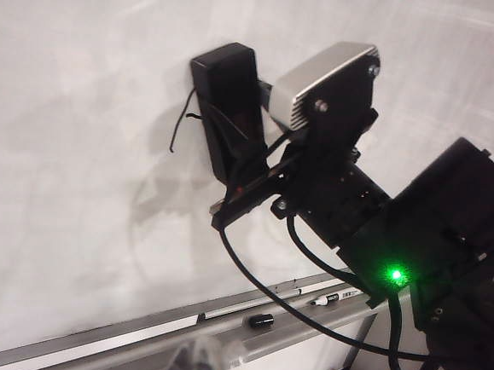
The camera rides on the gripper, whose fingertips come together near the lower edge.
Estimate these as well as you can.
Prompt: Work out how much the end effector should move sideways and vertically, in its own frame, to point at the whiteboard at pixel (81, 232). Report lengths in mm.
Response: left by 124 / down by 110

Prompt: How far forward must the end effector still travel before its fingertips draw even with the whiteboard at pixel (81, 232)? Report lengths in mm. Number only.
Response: 226

